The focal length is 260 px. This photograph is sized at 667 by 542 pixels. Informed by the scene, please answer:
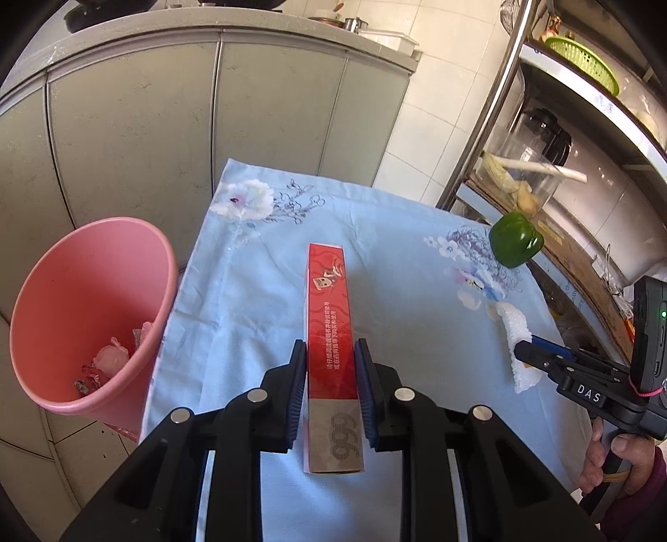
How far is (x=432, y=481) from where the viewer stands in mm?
45

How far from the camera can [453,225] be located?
1.222 feet

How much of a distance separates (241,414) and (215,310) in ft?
0.469

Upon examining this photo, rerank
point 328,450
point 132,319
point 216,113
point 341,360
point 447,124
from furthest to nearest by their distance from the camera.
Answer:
1. point 447,124
2. point 216,113
3. point 132,319
4. point 341,360
5. point 328,450

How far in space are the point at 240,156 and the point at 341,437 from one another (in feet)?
2.343

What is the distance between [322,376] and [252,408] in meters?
0.048

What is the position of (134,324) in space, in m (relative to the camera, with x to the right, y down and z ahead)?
(-0.298, 0.063, 0.300)

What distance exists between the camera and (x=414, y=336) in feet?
0.757

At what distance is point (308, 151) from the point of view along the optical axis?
0.775 meters

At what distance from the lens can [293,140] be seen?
701 mm

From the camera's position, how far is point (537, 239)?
30.8 cm

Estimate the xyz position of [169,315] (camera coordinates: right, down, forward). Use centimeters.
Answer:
(-12.8, 2.5, 17.1)

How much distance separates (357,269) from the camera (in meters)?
0.269

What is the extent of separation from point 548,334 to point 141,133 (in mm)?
856

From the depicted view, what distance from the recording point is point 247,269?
23.4cm

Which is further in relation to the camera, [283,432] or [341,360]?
[341,360]

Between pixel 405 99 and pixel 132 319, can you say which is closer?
pixel 132 319

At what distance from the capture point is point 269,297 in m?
0.220

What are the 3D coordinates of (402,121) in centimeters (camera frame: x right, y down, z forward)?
(30.3, -68.9, 91.3)

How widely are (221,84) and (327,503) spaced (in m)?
0.722

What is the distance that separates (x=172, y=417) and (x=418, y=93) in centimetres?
116.7

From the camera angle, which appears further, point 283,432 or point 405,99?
point 405,99

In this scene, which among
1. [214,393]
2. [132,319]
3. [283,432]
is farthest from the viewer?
[132,319]
